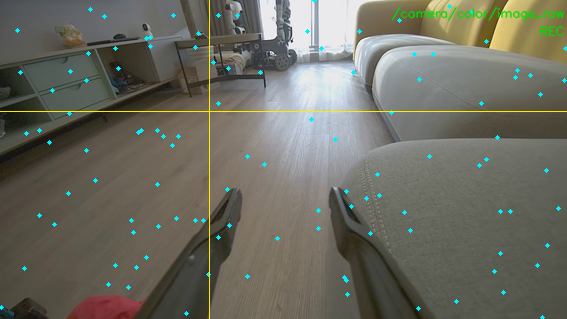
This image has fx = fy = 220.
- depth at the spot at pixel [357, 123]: 1.22 meters
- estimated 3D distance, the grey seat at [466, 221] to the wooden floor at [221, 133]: 1.21 meters
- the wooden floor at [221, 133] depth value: 1.26 meters
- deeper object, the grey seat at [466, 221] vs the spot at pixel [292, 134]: the spot at pixel [292, 134]
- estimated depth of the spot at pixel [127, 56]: 1.78 meters
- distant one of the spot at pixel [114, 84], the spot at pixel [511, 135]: the spot at pixel [114, 84]
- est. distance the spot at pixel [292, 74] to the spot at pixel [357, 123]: 1.61 meters
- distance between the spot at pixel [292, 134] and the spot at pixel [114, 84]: 1.44 meters
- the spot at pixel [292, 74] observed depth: 2.58 meters
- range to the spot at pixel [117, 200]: 0.81 meters
